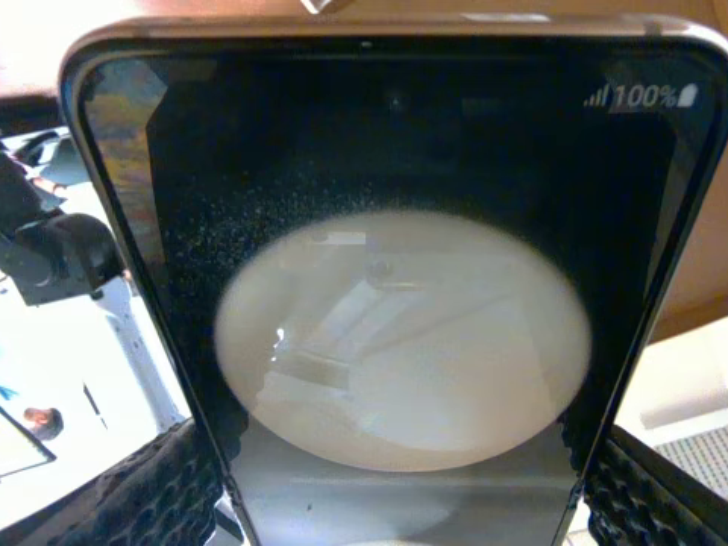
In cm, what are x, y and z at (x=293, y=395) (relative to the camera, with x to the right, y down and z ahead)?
(-1.1, 2.0, 8.3)

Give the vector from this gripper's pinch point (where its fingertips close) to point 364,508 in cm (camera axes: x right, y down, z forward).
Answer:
(-0.8, 1.5, 0.7)

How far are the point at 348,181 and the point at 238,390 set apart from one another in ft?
0.140

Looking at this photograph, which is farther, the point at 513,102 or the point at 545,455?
the point at 545,455

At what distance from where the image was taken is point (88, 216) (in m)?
0.478

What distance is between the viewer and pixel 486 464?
0.090m

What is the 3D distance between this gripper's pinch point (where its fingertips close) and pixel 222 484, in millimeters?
39

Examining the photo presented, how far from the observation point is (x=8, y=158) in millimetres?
453

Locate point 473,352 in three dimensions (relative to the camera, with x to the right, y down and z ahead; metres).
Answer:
(0.017, 0.012, 0.075)

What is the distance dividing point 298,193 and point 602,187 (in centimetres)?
3.9

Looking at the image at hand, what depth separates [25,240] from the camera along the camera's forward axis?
1.430 feet

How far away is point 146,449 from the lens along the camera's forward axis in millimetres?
83

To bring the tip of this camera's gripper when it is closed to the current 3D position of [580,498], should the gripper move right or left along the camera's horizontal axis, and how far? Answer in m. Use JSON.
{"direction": "right", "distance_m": 0.035}

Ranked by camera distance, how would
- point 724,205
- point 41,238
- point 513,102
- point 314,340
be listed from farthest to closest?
point 724,205 > point 41,238 > point 314,340 > point 513,102

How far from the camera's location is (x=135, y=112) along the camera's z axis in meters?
0.060

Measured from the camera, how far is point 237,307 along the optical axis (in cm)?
7.5

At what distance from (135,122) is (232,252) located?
2.0cm

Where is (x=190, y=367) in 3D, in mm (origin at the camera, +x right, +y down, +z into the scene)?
(-28, 15, 83)

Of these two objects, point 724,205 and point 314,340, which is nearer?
point 314,340

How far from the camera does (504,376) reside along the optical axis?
0.253 feet

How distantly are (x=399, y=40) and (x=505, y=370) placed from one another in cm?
5.1

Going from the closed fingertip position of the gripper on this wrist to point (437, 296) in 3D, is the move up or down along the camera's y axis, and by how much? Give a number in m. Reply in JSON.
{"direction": "up", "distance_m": 0.031}

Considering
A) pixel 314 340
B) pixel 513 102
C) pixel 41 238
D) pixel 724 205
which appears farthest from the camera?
pixel 724 205

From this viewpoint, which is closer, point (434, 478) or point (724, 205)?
point (434, 478)

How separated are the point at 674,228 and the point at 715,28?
36.01 inches

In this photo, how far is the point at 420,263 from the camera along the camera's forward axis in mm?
67
